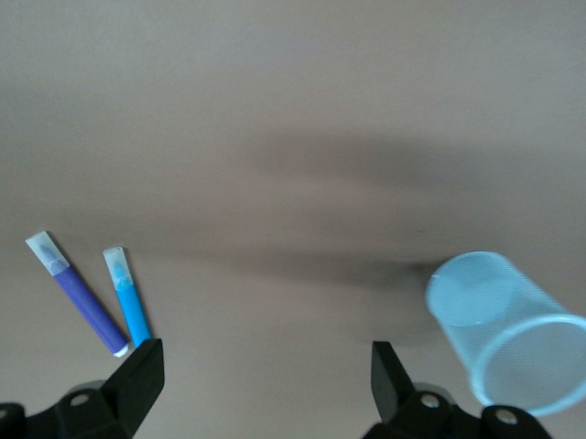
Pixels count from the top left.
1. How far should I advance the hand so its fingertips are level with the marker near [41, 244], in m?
About 0.133 metres
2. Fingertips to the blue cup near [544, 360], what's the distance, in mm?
About 241 millimetres
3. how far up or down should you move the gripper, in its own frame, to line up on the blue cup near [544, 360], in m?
Down by 0.063 metres
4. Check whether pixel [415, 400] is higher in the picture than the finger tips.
No
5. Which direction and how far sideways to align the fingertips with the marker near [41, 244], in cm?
Left by 19.8 centimetres
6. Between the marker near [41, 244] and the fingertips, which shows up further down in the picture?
The fingertips
